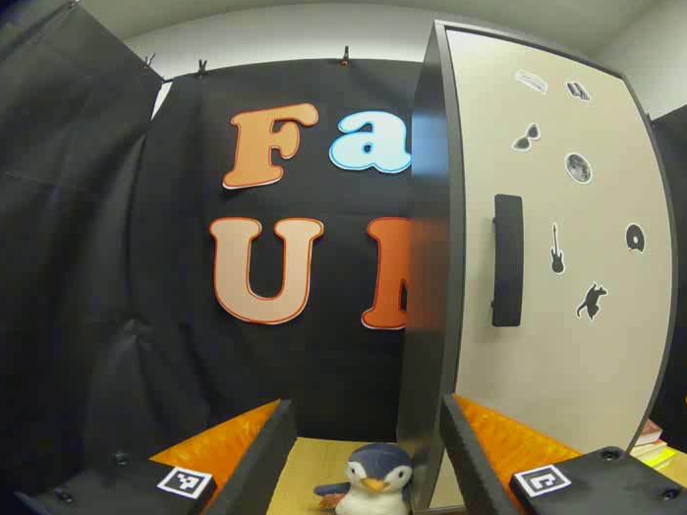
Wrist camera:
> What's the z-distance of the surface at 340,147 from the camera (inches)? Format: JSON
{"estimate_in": 32.5}
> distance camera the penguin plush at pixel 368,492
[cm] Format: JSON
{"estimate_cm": 33.9}
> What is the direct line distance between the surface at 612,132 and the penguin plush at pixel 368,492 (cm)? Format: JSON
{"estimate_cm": 71.6}
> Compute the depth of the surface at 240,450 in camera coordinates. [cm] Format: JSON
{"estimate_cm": 9.2}
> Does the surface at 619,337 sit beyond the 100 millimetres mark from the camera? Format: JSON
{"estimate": true}
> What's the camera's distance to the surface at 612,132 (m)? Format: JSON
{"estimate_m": 0.291}
